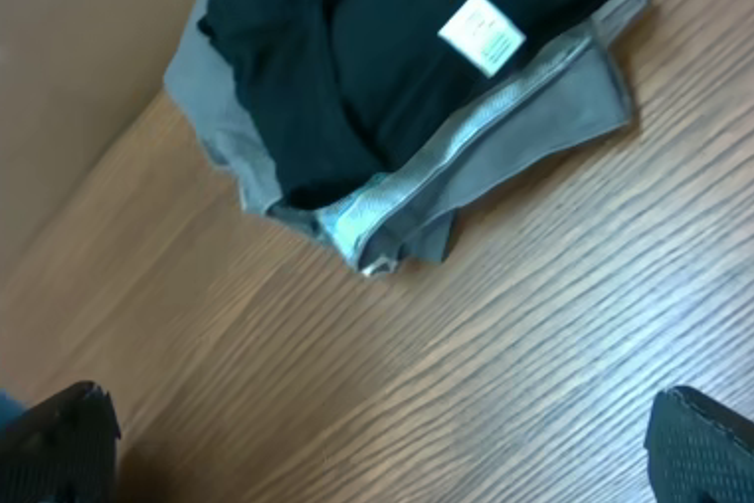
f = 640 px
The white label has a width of 3.6 cm.
